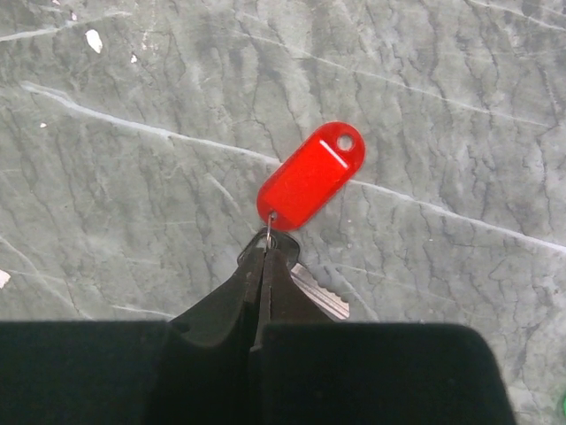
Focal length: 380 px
Operator: What's the depth of the spot at pixel [81, 227] in this frame, in centimetres? Return JSON.
Robot: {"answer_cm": 15.6}
Operator: Let me know the depth of the spot at pixel [544, 26]. Give it in centimetres. Return JSON.
Robot: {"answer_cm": 13.7}
Operator: How long would a straight line from the spot at pixel [62, 191] to the spot at pixel [225, 46] be, in centimetres? Return JSON.
Robot: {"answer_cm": 8.6}
